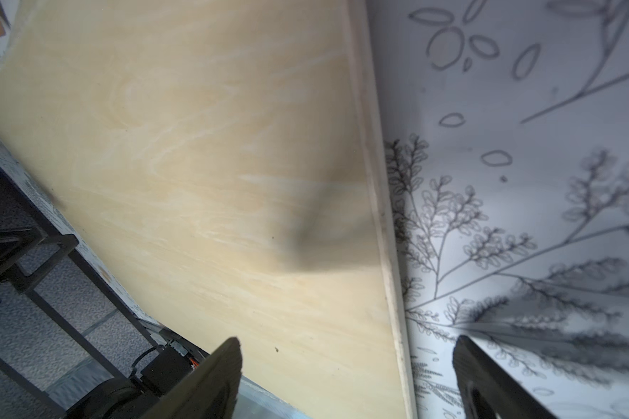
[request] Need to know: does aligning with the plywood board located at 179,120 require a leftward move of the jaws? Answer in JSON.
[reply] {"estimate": true}
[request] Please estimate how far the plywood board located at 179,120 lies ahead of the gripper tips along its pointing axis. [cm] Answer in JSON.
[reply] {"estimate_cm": 3.9}
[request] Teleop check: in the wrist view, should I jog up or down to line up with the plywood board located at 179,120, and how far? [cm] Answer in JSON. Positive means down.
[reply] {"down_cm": -7.6}
